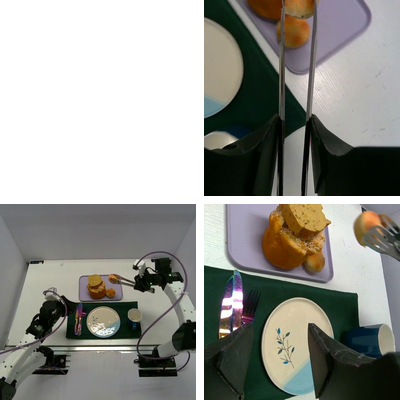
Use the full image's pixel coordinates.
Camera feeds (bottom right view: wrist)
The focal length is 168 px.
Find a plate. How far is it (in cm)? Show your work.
Pixel: (297, 328)
Opposite edges: (278, 387), (310, 300)
Size in pixels = √((310 - 278)² + (387 - 300)²) = 93 px
Actual size ≈ 20.3 cm
Distance = focal length × actual size / size in pixels = 168 × 20.3 / 93 = 36.7 cm
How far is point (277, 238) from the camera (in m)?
0.321
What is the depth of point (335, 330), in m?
0.455
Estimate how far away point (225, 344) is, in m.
0.092
